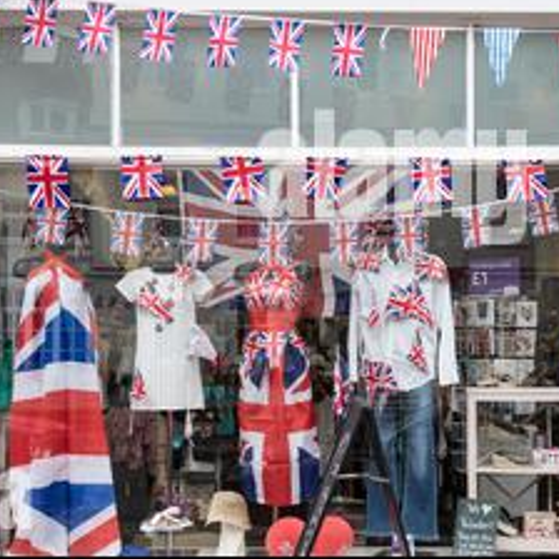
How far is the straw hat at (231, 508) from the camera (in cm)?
723.6
